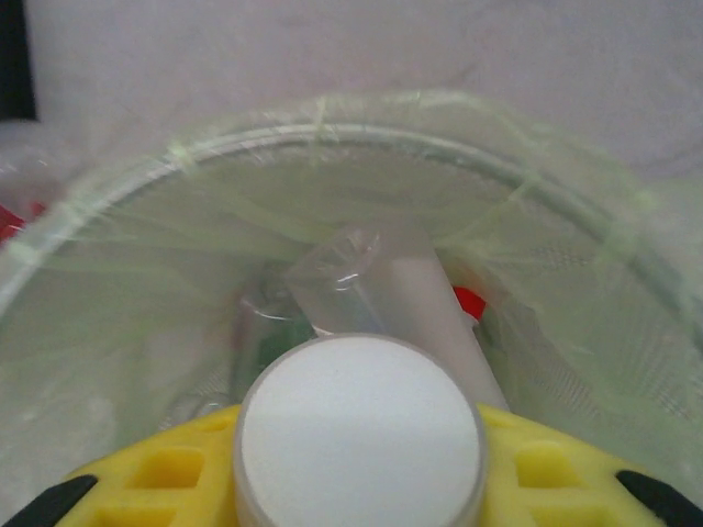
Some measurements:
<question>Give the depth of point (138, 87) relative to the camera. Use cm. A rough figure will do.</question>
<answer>The camera sees point (138, 87) at a depth of 45 cm.</answer>
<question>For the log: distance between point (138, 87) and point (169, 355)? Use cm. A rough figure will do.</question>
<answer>The 3D distance between point (138, 87) and point (169, 355) comes to 34 cm.</answer>
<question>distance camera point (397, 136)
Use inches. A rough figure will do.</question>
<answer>The depth of point (397, 136) is 5 in.</answer>
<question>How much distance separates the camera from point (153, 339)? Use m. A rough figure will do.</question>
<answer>Point (153, 339) has a depth from the camera of 0.22 m.</answer>
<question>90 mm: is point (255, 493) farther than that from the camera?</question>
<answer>No.</answer>
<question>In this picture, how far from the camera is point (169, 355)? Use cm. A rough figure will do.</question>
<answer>Relative to the camera, point (169, 355) sits at a depth of 23 cm.</answer>
